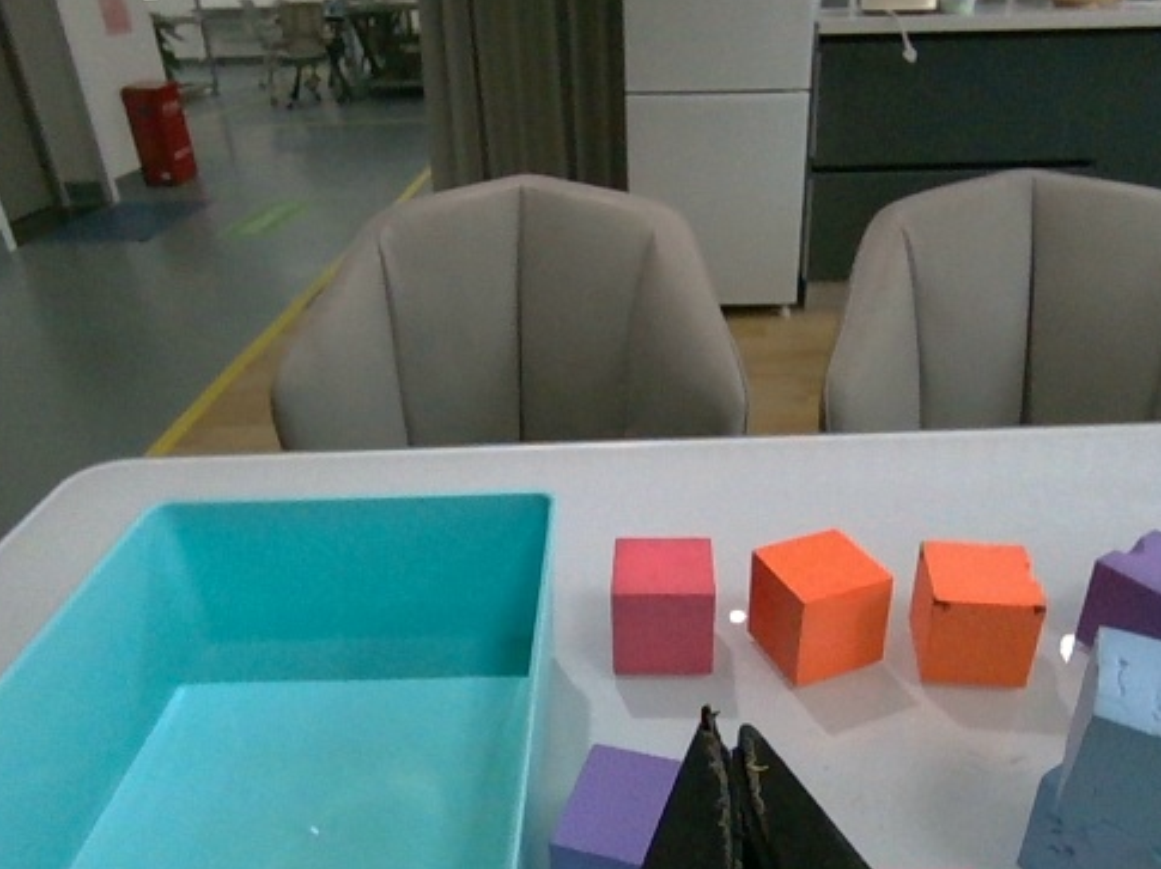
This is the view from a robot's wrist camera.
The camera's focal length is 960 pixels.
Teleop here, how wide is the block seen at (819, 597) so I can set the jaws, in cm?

Just about 9.0cm.

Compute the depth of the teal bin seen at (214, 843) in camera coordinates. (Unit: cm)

Maybe 47.2cm.

